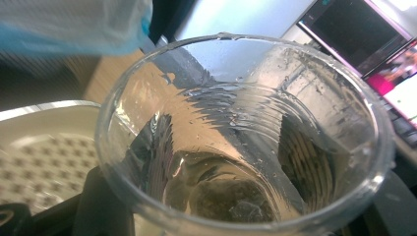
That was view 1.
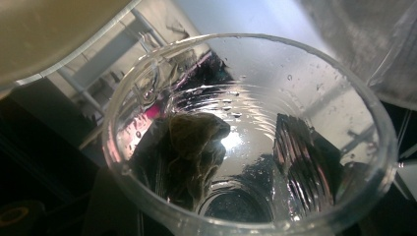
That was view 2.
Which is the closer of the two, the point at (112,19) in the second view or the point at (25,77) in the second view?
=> point at (25,77) in the second view
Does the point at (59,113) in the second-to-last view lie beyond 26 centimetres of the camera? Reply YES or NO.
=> NO.
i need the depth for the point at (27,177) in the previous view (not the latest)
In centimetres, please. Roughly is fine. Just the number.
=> 16
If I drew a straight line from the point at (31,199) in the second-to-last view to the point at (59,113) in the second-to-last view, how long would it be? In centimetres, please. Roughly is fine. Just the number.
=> 7
